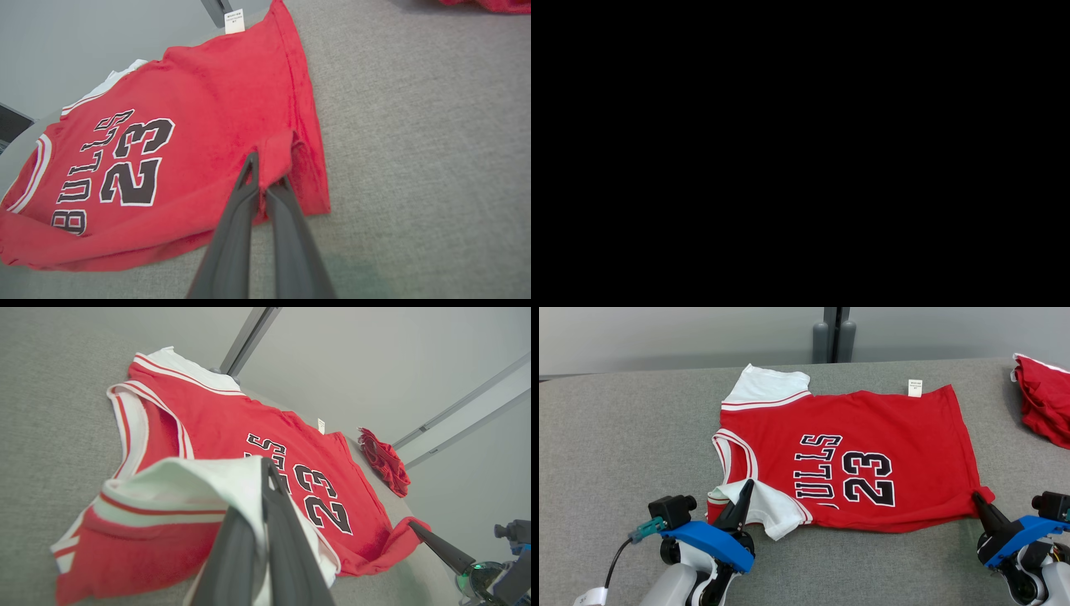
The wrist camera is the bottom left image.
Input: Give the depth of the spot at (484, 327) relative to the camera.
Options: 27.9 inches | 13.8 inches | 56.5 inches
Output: 27.9 inches
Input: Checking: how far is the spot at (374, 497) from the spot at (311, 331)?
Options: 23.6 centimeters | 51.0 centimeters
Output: 51.0 centimeters
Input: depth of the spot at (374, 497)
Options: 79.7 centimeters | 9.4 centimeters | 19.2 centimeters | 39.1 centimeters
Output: 39.1 centimeters
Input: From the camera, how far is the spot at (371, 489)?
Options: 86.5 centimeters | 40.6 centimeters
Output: 40.6 centimeters
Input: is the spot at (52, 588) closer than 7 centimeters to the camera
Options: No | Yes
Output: No
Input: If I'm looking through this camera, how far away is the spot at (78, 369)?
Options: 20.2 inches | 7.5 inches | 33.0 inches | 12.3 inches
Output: 7.5 inches
